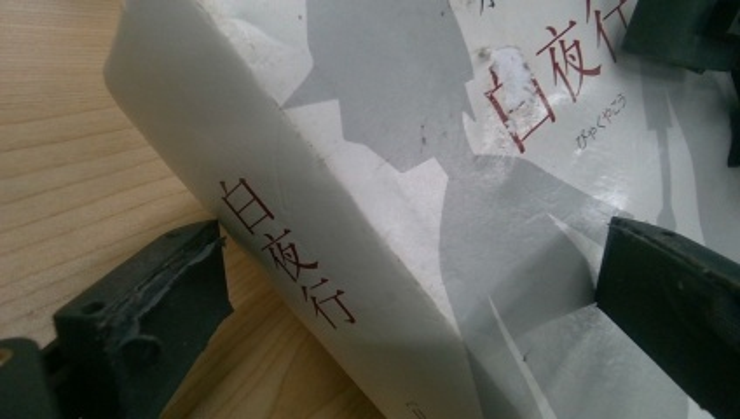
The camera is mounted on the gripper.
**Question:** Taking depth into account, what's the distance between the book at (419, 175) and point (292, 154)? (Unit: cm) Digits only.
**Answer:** 2.5

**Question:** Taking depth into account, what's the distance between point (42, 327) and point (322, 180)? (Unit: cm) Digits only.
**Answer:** 9.4

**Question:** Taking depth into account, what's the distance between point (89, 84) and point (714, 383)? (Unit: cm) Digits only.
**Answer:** 21.1

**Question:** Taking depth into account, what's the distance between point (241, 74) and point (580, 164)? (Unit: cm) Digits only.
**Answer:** 8.2

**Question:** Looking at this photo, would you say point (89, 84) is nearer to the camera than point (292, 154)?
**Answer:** Nope

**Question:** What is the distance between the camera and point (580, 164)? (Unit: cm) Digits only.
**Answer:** 9.5

